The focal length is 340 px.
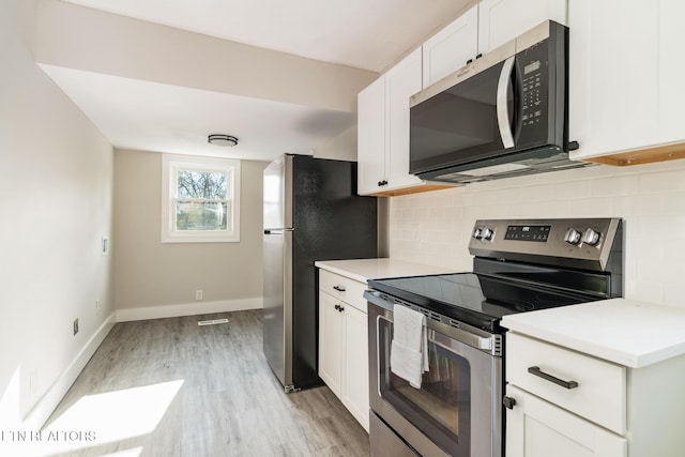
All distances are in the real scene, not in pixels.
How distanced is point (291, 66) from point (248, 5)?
2.00 ft

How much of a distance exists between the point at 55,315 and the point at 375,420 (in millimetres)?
2179

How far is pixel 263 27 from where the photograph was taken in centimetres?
226

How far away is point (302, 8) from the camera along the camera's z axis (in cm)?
206

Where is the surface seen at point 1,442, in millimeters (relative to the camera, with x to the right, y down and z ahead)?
(-1598, 1003, 1616)

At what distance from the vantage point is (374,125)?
2.36m

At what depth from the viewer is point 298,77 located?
8.63 feet

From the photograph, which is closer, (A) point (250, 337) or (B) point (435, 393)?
(B) point (435, 393)

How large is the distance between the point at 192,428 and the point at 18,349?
1.00 meters

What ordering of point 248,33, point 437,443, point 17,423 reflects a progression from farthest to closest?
1. point 248,33
2. point 17,423
3. point 437,443

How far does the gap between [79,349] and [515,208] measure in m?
3.38

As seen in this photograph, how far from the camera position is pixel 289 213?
2457 mm

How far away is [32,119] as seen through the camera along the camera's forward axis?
1.92m

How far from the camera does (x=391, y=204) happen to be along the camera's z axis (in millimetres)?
2727

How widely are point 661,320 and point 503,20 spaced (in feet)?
3.92

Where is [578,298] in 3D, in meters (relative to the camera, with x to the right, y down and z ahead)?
(0.88, 0.26, 1.28)

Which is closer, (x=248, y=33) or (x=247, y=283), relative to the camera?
(x=248, y=33)

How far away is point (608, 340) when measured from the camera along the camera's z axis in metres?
0.79

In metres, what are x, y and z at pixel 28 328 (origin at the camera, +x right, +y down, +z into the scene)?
(-1.73, 0.55, 1.90)

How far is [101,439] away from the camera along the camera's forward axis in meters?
1.92

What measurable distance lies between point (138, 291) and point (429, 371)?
421 centimetres

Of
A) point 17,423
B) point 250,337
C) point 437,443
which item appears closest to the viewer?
point 437,443
